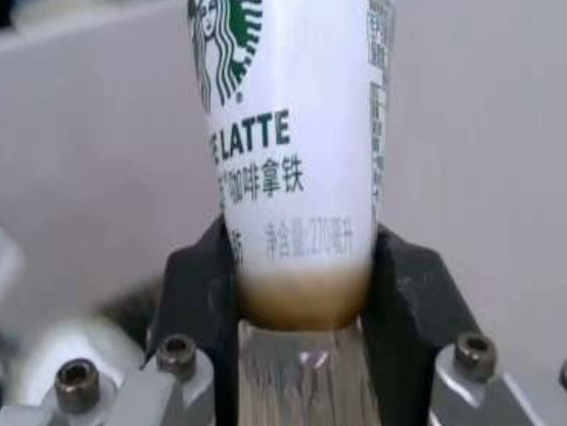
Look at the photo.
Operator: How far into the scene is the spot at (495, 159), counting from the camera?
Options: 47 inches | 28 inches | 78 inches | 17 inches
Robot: 28 inches
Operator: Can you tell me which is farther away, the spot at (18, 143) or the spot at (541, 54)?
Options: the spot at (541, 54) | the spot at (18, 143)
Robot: the spot at (18, 143)
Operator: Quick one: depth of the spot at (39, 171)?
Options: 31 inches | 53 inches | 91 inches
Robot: 31 inches
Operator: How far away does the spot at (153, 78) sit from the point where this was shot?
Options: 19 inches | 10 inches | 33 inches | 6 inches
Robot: 33 inches
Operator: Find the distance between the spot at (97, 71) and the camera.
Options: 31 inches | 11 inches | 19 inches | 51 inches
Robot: 31 inches
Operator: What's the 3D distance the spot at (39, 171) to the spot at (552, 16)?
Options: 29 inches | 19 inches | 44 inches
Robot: 29 inches
